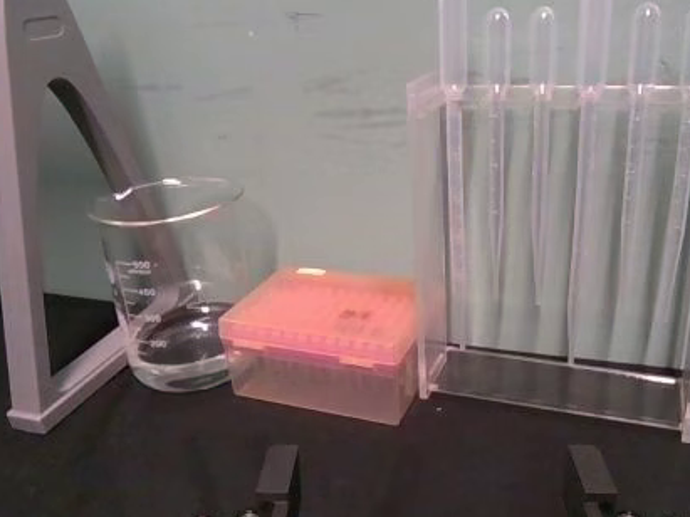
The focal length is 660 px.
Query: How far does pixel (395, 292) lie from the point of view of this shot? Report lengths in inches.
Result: 16.4 inches
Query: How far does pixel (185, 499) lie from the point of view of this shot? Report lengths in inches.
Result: 13.4 inches
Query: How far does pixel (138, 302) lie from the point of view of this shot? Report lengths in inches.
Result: 15.9 inches
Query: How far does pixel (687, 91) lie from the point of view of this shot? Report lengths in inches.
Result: 12.5 inches
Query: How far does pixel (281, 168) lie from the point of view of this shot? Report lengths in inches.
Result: 18.0 inches
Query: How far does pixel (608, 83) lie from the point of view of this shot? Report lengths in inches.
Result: 13.6 inches
